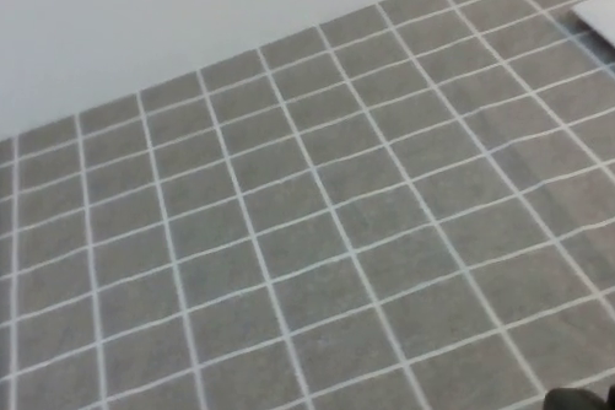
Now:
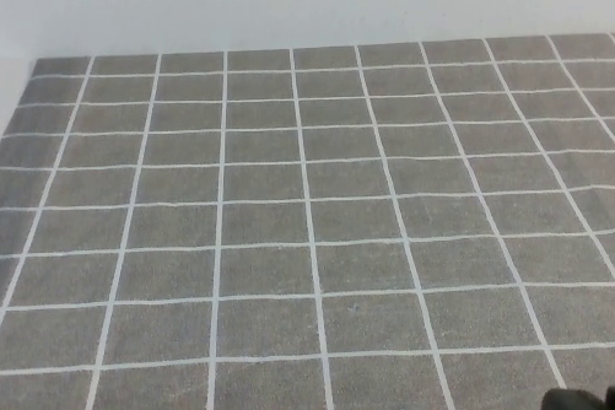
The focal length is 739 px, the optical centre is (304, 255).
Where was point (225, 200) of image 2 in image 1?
[178, 259]
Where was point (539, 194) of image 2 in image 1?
[462, 165]
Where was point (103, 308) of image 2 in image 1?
[99, 409]
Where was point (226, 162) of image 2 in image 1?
[169, 217]
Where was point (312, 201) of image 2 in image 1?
[257, 236]
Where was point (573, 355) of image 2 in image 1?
[527, 329]
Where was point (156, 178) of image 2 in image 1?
[109, 254]
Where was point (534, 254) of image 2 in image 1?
[471, 233]
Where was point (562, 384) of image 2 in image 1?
[523, 363]
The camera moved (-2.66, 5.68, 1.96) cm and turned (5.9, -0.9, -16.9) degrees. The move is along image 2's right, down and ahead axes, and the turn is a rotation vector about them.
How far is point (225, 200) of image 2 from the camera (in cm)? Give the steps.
Match in image 1: (178, 259)
Lens distortion: small
Without the rotation = (178, 259) rotated by (-5.9, 0.9, 16.9) degrees = (182, 299)
Parallax in y = 299 - 200 = 99 px
Pixels from centre = 299 - 255 = 44 px
Depth = (focal length * move down - pixels from centre * move ahead) / parallax = (739 * 5.68 - 44 * 1.96) / 99 = (4197.52 - 86.24) / 99 = 4111.28 / 99 = 41.5 cm
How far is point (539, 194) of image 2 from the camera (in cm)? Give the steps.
Match in image 1: (462, 165)
Lens distortion: small
Without the rotation = (462, 165) rotated by (-5.9, 0.9, 16.9) degrees = (482, 292)
Parallax in y = 292 - 194 = 98 px
Pixels from centre = 292 - 255 = 37 px
Depth = (focal length * move down - pixels from centre * move ahead) / parallax = (739 * 5.68 - 37 * 1.96) / 98 = (4197.52 - 72.52) / 98 = 4125 / 98 = 42.1 cm
